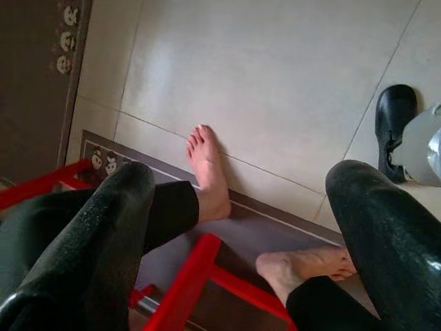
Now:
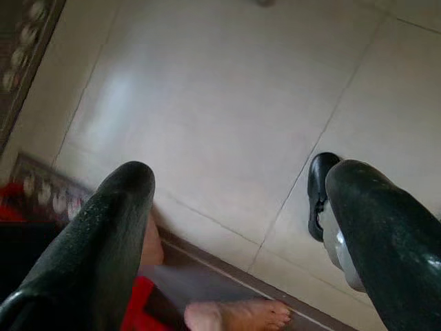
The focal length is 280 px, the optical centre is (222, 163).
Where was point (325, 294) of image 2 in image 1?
hidden
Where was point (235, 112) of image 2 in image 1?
[286, 57]
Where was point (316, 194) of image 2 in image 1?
[387, 133]
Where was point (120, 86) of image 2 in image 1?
[164, 50]
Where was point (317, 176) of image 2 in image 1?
[386, 113]
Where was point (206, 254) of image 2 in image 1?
[270, 207]
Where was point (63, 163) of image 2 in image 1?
[123, 136]
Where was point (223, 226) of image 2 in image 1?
[285, 178]
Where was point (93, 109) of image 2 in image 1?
[141, 78]
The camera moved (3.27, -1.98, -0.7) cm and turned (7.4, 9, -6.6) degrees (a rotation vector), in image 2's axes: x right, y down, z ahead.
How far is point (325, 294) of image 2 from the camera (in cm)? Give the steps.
Match in image 1: hidden, so can't triangulate
Estimated depth: about 63.8 cm
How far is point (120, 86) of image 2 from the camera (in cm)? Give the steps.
Match in image 1: (164, 50)
Lens distortion: small
With the camera's turn undone = (164, 50) rotated by (-7.4, -9, 6.6) degrees = (132, 78)
Parallax in x = 132 - 120 = 12 px
Pixels from centre = 132 - 222 = -90 px
Depth = (focal length * move right - pixels from centre * move ahead) / parallax = (280 * 3.27 - (-90) * (-0.7)) / 12 = (915.6 - 63) / 12 = 852.6 / 12 = 71.0 cm
